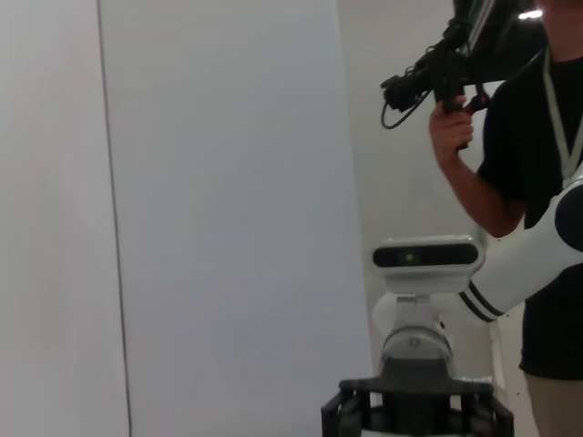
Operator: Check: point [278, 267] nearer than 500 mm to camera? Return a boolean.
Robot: false
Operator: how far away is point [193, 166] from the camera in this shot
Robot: approximately 890 mm
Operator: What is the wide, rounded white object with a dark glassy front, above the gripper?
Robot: It looks like a camera.
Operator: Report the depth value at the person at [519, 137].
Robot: approximately 926 mm
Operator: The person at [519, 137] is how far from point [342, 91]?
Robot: approximately 306 mm
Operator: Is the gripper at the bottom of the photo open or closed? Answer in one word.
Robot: Open
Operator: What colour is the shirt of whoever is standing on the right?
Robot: The shirt is black.
